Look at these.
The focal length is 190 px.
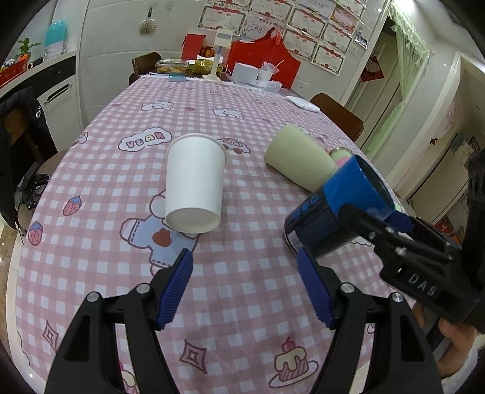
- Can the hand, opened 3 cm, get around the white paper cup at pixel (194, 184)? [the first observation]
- no
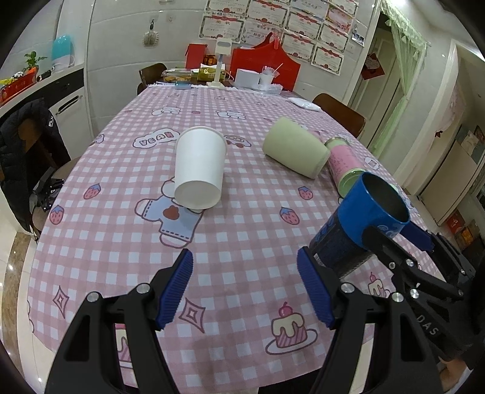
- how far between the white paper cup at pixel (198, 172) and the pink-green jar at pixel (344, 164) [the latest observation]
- Best guess: 24.7 cm.
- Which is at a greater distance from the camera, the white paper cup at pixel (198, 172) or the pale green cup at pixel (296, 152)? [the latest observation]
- I think the pale green cup.
